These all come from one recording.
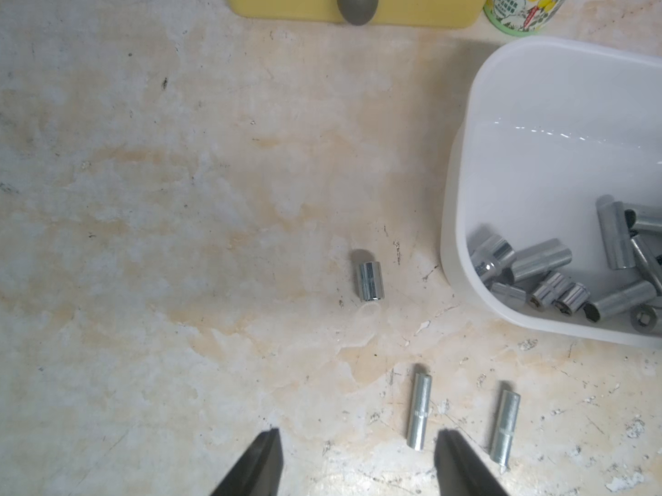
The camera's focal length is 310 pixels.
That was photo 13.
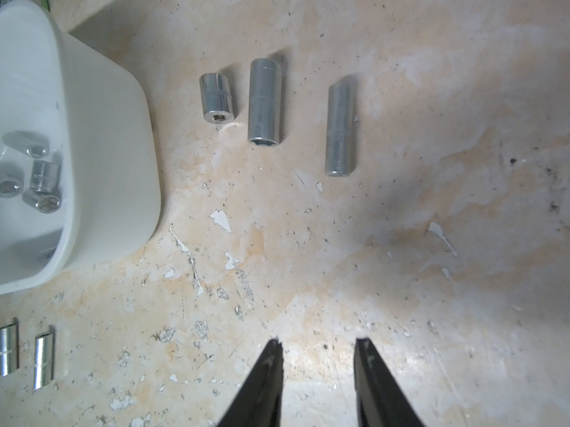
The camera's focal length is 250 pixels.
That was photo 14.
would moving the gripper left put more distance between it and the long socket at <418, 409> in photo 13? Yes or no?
Yes.
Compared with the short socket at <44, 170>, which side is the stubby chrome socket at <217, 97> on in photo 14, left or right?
Right.
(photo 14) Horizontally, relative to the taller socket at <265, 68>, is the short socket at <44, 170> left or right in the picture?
Left.
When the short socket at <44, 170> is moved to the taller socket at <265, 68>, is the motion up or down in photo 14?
Up.
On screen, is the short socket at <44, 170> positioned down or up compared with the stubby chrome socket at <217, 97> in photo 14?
Down.
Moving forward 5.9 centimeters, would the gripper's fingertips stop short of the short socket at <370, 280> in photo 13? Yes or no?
Yes.
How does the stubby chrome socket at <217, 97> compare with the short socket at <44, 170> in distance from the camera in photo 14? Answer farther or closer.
Closer.
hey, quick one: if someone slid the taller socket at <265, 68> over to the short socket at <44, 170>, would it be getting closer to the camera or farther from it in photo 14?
Farther.
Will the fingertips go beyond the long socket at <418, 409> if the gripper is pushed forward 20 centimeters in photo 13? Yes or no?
Yes.
